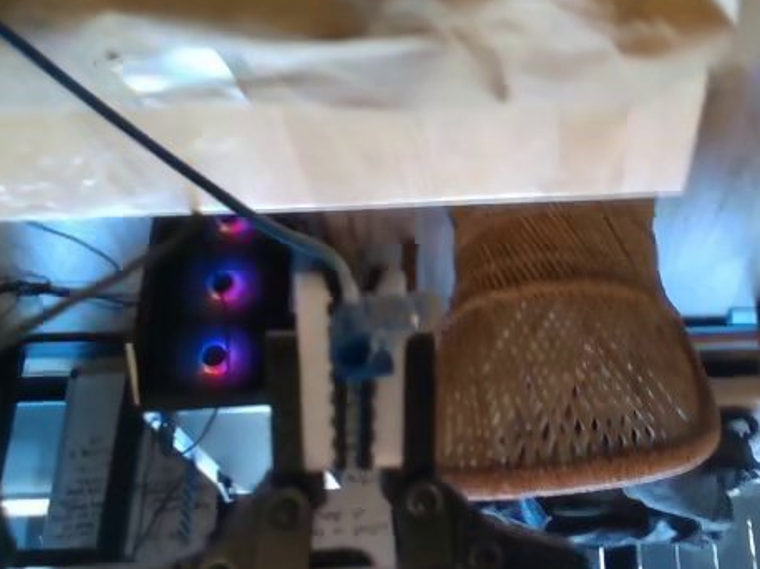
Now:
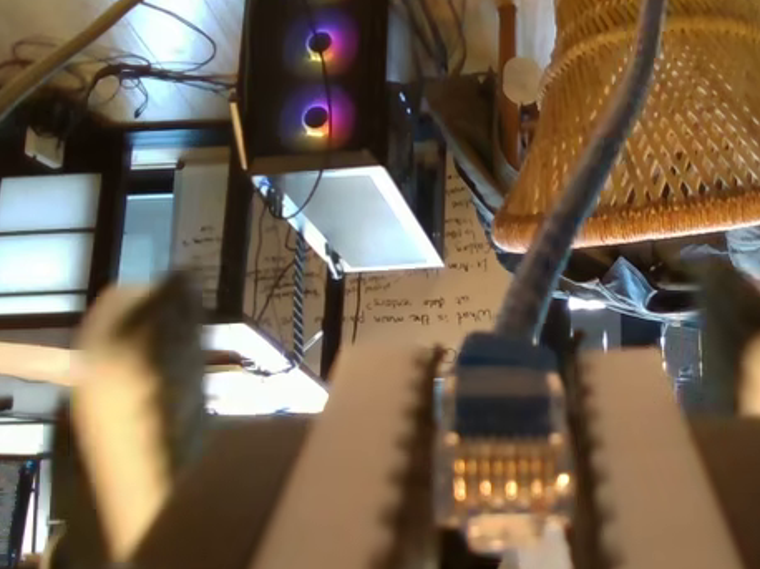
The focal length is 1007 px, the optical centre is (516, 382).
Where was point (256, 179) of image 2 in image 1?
[148, 415]
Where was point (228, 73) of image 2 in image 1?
[129, 293]
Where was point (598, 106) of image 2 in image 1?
[491, 359]
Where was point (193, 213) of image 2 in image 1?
[84, 423]
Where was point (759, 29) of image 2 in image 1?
[641, 290]
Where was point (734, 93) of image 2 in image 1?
[618, 351]
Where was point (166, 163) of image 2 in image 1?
[60, 371]
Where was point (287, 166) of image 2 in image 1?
[182, 404]
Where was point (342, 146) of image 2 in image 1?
[239, 386]
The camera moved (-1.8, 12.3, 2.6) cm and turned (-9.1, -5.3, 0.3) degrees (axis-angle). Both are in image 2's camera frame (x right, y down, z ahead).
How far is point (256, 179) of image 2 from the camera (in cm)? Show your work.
Same point in image 1: (148, 415)
Lens distortion: small
Without the rotation = (148, 415) rotated by (9.1, 5.3, -0.3) degrees = (248, 257)
Shift in y = 257 − 179 = 78 px
Pixels from centre = 257 − 382 = -125 px
Depth = (focal length × move down − pixels from centre × move ahead) / shift = (1007 × 12.3 − (-125) × 2.6) / 78 = (12386.1 − (-325)) / 78 = 12711.1 / 78 = 163.0 cm
